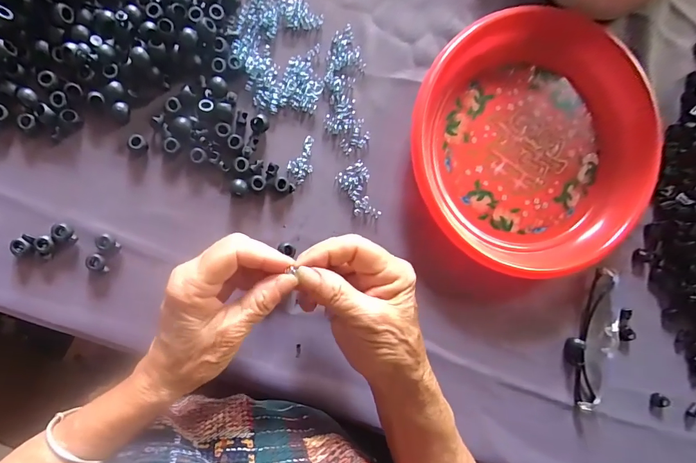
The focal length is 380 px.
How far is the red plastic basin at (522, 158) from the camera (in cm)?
33.8
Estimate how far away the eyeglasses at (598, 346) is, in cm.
36.6
